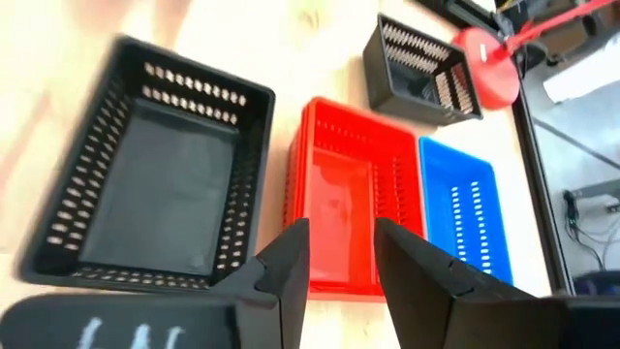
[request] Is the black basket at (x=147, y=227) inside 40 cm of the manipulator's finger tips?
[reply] Yes.
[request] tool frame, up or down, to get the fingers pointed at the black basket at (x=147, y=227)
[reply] Down.
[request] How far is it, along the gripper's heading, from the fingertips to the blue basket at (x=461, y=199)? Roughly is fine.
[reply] Approx. 24 cm.
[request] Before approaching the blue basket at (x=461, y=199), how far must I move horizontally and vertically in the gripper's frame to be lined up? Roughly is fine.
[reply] Right 16 cm, then down 10 cm.
